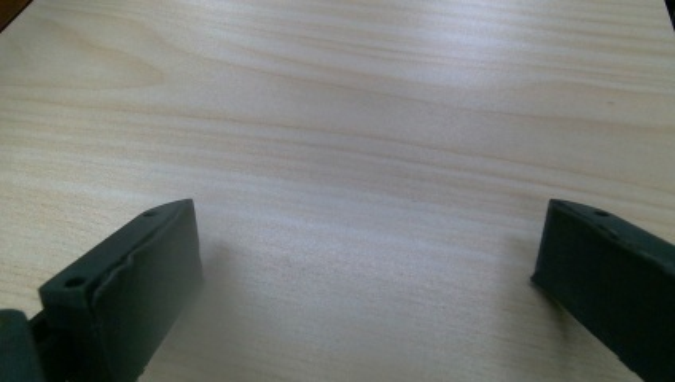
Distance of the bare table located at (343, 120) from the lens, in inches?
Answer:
Approximately 4.9 inches.
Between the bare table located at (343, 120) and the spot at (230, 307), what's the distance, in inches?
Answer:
Approximately 2.8 inches.
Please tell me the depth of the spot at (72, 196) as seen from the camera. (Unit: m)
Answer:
Approximately 0.112 meters.
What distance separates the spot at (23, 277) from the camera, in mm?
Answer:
Approximately 100 millimeters.
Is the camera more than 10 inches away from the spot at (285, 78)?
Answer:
No.
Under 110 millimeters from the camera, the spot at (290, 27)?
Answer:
No.
